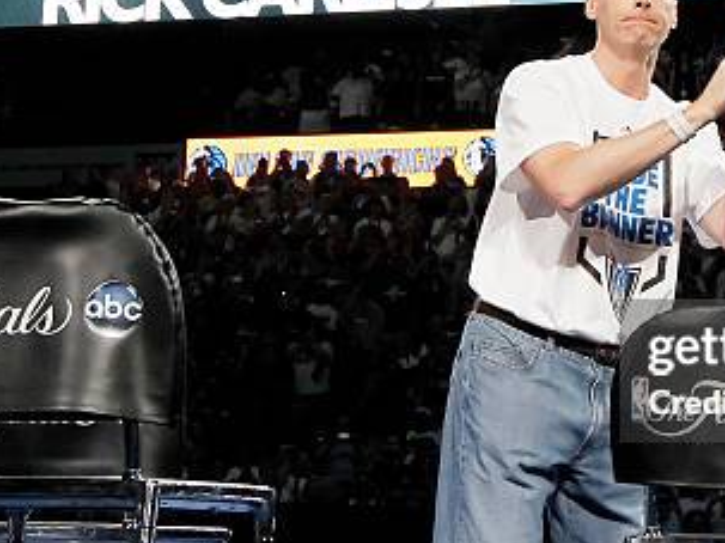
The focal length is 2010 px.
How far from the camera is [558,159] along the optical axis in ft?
10.9

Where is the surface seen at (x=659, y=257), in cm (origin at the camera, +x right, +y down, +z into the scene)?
(54, -3, 362)

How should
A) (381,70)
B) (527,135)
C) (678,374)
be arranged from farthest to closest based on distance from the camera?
(381,70) → (527,135) → (678,374)

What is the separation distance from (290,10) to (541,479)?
14.8 meters

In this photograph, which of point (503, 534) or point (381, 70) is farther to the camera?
point (381, 70)

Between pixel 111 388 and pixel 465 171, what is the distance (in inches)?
558

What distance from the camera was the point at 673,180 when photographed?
11.9ft

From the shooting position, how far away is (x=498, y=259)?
11.5 feet

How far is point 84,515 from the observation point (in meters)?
8.71

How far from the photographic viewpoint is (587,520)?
3.55 metres

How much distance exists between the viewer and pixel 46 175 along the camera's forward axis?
61.0ft

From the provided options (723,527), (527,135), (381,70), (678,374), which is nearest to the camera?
(678,374)

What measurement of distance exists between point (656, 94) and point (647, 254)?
320 mm

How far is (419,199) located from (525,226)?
1042 cm

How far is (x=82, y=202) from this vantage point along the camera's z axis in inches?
134

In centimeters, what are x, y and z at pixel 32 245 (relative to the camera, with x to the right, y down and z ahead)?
(-55, -4, 338)

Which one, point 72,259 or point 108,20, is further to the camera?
point 108,20

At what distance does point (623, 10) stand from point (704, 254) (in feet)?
28.3

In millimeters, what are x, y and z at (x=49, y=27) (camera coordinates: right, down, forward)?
(-2958, -2308, 19164)

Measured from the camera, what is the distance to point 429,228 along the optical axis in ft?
44.7

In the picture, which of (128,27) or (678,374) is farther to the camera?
(128,27)

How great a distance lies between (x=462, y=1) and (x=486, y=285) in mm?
14102

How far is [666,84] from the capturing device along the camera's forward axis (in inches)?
643
